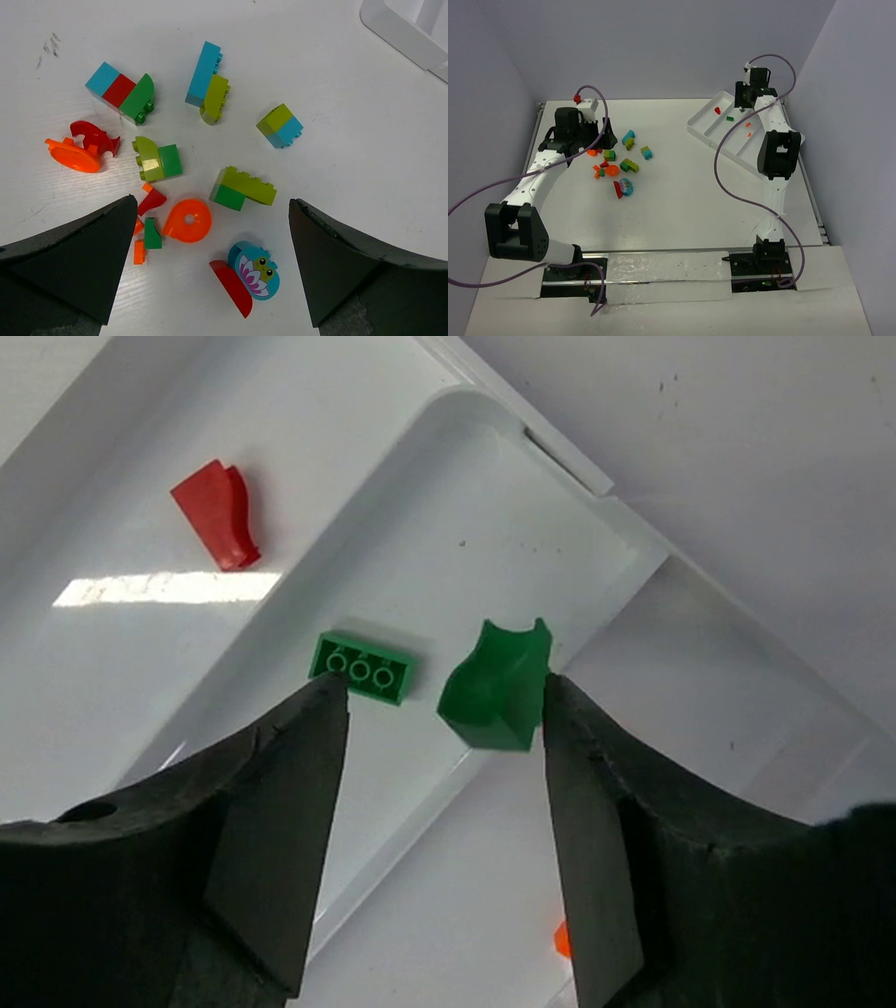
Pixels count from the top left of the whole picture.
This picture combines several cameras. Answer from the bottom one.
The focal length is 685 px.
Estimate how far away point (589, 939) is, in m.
0.09
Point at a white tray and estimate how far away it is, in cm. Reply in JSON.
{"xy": [89, 696], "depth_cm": 23.7}
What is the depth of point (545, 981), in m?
0.23
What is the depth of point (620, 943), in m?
0.07
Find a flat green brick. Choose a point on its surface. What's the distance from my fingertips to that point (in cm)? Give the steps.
Where the fingertips would meet: pixel (441, 690), depth: about 14.9 cm
Flat green brick: pixel (364, 668), depth: about 22.7 cm
Forward = object depth - fingertip depth = 22.7 - 14.9 = 7.8 cm
Right of the fingertips: about -2.9 cm
Down from the fingertips: about 0.2 cm
Straight-line distance = sqrt(forward^2 + right^2 + down^2) = sqrt(7.8^2 + (-2.9)^2 + 0.2^2) = 8.3 cm
